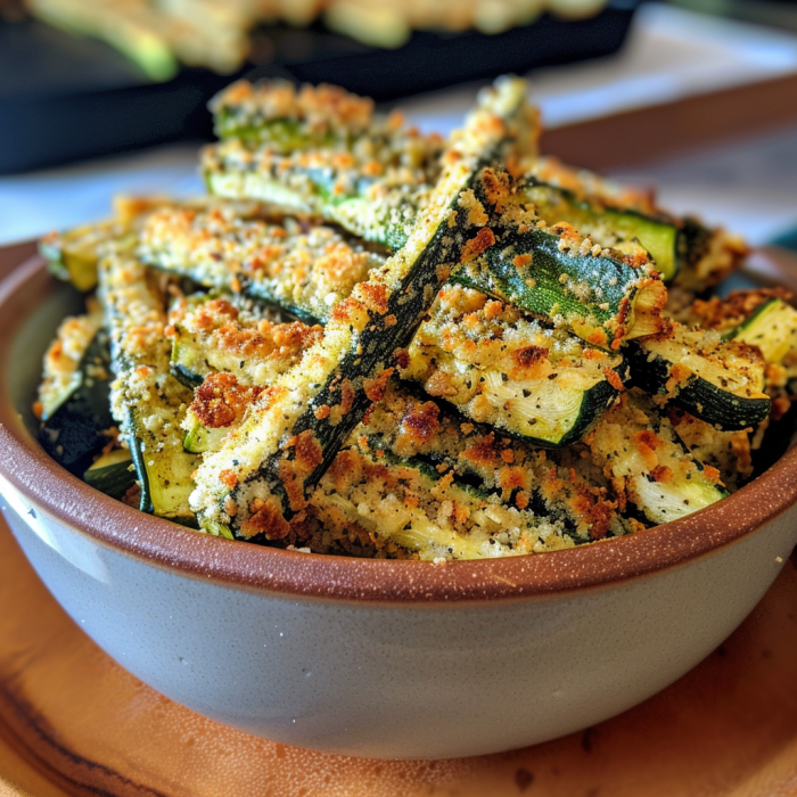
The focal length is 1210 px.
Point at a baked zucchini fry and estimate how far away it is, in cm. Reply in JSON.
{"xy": [345, 358], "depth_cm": 21.8}
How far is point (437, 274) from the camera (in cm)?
22.4
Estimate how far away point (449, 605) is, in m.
0.197
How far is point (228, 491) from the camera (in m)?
0.208
